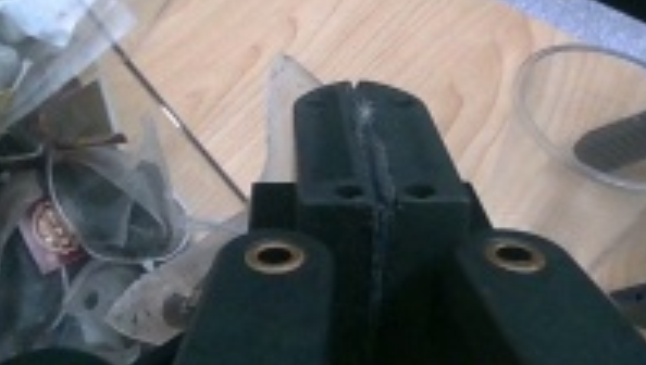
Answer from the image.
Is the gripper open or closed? Closed, or very nearly so.
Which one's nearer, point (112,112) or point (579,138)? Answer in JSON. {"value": "point (112,112)"}
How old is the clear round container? Can't tell from the photo.
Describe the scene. A dark gripper with two brass-ringed holes reaches over a light wood-grain surface. On the left is a jumble of clear plastic bags or wrappers, one showing a small red patch with a round emblem. On the right is a clear, round-rimmed container with a dark grey object in or behind it.
